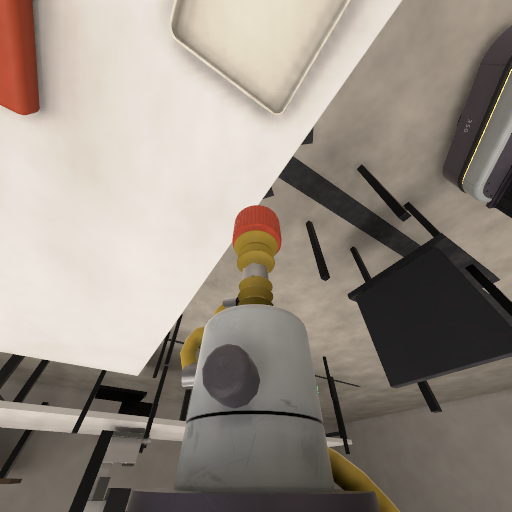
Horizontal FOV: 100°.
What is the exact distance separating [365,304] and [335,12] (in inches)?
36.18

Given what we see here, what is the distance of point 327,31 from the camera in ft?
0.658

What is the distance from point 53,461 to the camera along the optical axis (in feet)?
9.913

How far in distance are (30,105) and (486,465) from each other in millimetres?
6149

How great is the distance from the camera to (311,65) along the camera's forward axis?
0.694 ft

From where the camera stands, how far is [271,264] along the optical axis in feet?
0.364

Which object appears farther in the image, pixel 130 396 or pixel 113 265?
pixel 130 396

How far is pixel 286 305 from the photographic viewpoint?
1863mm

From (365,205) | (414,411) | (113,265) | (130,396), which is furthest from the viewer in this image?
(414,411)

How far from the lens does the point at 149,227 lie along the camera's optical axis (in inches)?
14.86

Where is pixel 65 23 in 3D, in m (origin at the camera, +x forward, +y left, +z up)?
(0.209, 0.187, 0.228)

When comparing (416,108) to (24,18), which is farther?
(416,108)

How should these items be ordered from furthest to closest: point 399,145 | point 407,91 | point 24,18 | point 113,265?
1. point 399,145
2. point 407,91
3. point 113,265
4. point 24,18

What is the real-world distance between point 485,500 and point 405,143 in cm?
564.3

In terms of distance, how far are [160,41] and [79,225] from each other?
1.024 feet

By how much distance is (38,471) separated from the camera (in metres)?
2.907

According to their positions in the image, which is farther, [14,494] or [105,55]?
[14,494]

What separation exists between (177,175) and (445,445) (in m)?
6.160

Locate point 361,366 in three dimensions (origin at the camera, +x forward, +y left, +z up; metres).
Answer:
(2.834, -1.400, -1.466)

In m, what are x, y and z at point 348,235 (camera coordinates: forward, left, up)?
(1.331, -0.576, 0.128)

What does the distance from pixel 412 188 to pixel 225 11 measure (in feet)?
4.113

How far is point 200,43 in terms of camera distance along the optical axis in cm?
21.4

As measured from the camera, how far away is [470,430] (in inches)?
145.32
